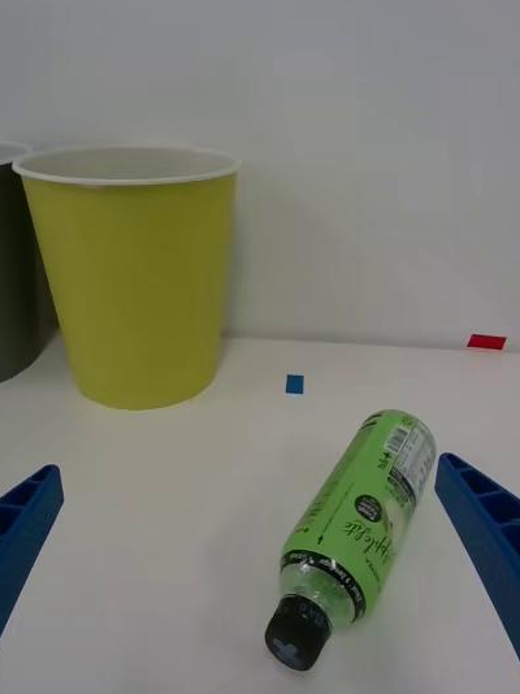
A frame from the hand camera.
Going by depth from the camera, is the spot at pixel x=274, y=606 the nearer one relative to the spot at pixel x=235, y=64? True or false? True.
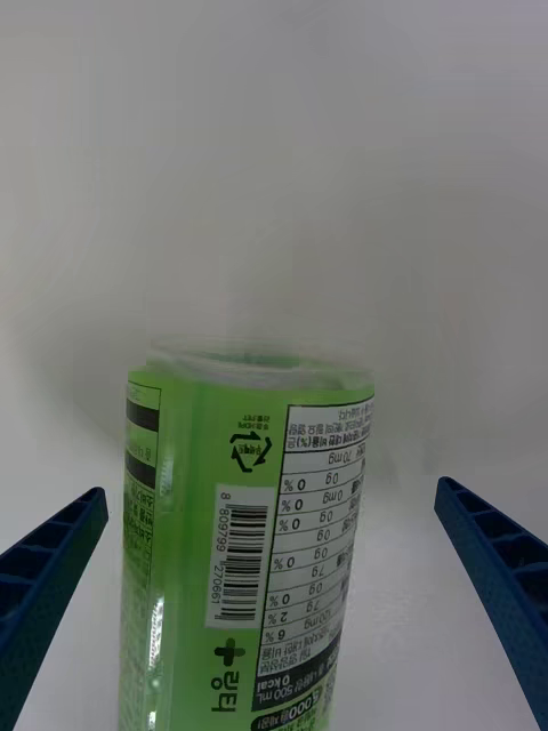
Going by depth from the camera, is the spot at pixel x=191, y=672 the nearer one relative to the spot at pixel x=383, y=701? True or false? True.
